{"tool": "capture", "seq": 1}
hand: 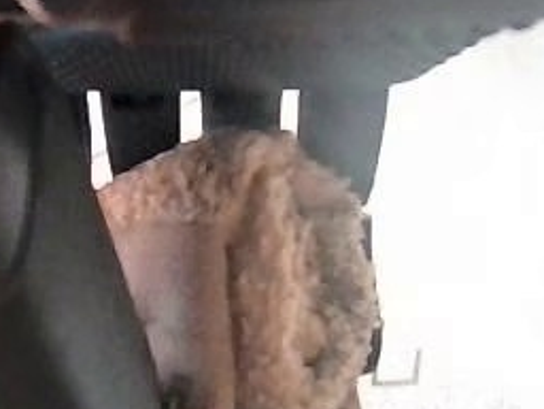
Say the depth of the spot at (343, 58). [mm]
~70 millimeters
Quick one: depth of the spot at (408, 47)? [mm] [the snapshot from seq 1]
~68 millimeters
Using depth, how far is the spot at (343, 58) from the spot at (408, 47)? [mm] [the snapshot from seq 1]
~6 millimeters
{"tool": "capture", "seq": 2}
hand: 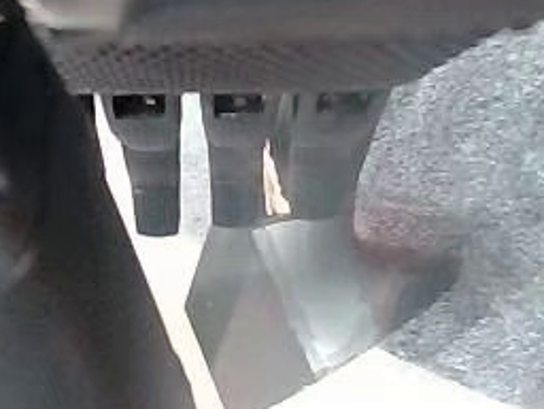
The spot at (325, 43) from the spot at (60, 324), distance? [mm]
~41 millimeters
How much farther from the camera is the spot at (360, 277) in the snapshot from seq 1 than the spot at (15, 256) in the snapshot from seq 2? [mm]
32 millimeters
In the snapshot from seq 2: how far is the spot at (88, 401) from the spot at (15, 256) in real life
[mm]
~19 millimeters
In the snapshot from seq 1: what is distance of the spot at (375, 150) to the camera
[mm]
~115 millimeters
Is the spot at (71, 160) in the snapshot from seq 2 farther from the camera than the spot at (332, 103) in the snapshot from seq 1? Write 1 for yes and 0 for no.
0
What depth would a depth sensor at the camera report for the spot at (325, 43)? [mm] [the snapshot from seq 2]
~72 millimeters
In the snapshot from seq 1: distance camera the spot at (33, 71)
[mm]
~58 millimeters
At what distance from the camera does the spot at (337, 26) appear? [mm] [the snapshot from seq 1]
~60 millimeters
